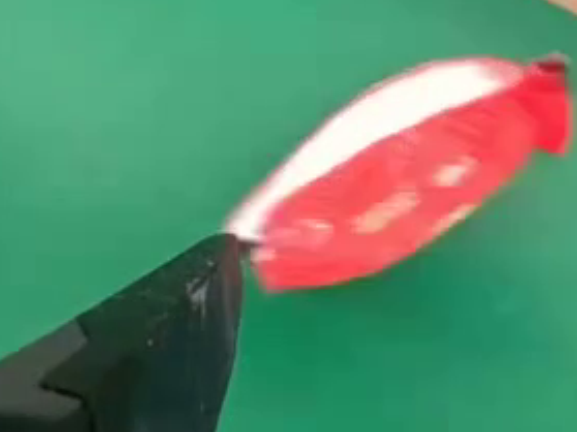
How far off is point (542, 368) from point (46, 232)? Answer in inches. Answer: 5.3
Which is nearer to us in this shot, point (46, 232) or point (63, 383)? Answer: point (63, 383)
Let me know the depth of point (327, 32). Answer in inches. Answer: 6.9
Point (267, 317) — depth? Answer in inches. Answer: 7.0
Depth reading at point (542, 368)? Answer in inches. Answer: 6.9
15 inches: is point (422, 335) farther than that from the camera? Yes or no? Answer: No
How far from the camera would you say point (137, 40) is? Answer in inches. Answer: 7.0
